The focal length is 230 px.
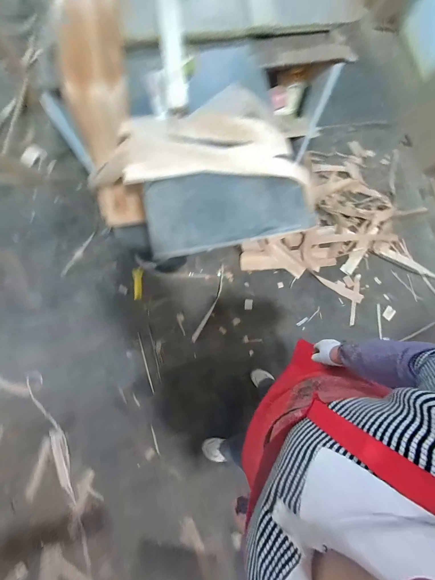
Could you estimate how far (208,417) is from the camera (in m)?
1.285

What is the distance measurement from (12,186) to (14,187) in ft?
0.050

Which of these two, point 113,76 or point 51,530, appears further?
point 51,530

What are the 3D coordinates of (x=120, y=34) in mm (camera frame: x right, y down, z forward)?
(-336, -883, 784)

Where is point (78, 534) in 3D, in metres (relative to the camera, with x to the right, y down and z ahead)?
(-0.739, 1.298, 1.205)

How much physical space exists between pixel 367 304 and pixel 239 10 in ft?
5.251

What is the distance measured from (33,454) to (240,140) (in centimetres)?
187.0

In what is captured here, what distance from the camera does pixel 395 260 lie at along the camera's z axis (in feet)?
5.202

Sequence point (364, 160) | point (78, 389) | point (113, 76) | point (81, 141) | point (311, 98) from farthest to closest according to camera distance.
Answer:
point (364, 160) → point (78, 389) → point (311, 98) → point (81, 141) → point (113, 76)

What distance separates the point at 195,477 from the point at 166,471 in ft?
0.547

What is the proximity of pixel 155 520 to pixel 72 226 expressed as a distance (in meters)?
1.837

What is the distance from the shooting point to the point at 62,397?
52.67 inches

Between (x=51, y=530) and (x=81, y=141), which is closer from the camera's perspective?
(x=81, y=141)

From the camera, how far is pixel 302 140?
133.8cm

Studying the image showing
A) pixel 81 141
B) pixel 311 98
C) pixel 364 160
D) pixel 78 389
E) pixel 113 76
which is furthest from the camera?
pixel 364 160

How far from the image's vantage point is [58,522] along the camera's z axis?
3.951ft

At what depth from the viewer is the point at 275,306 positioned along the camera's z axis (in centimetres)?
148.5

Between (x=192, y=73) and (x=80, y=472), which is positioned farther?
(x=80, y=472)

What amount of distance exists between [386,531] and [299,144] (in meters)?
1.642

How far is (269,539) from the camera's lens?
9.66 inches

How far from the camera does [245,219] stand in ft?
2.294

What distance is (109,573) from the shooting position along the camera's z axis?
1183 mm

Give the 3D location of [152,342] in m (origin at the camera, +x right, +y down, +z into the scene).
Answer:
(-0.397, 0.320, 1.390)
